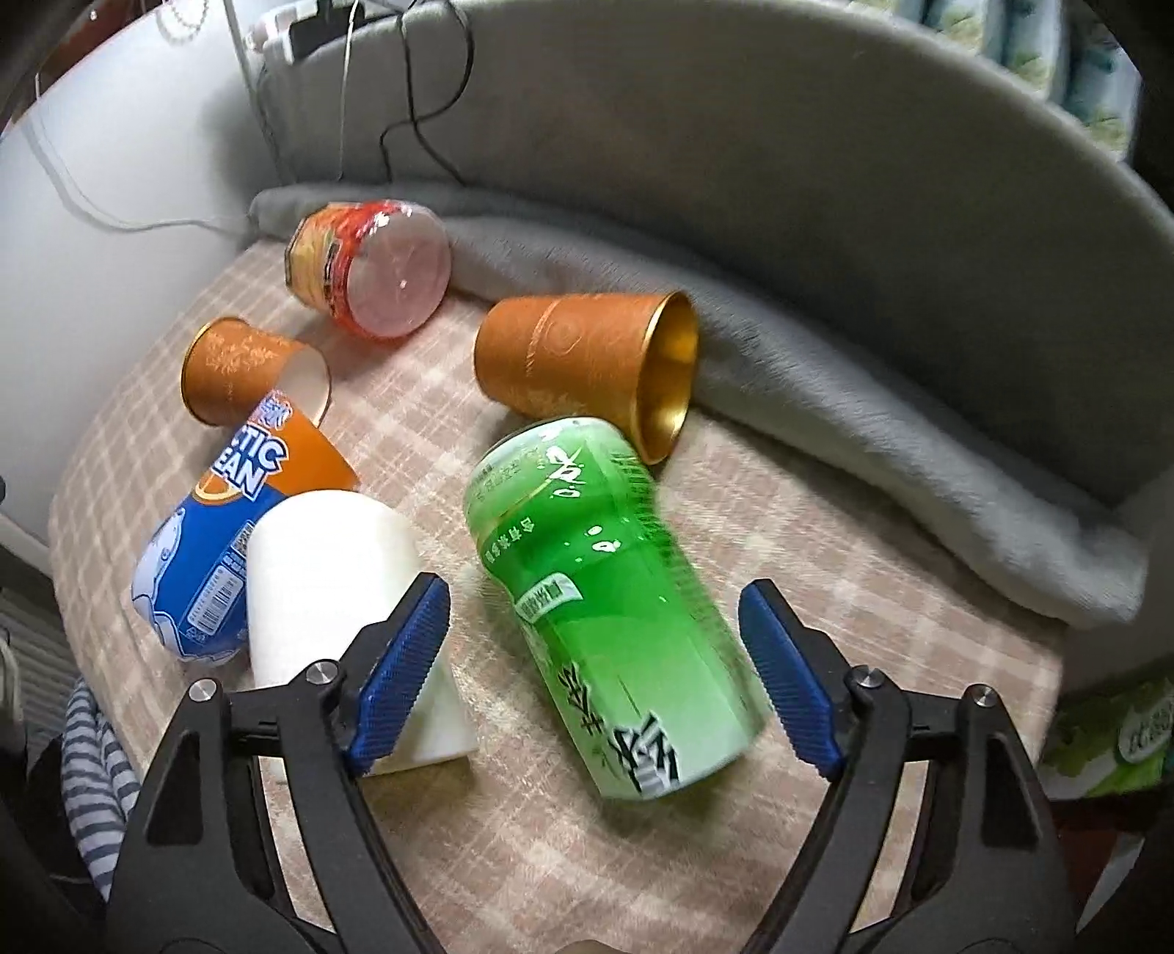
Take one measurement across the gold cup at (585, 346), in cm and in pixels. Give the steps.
Actual span ≈ 9.7 cm
Endpoints: (491, 309), (691, 388)
Span in the image = √((691 - 491)² + (388 - 309)²) = 215 px
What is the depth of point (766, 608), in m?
0.09
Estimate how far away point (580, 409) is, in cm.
16.8
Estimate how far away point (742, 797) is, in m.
0.13
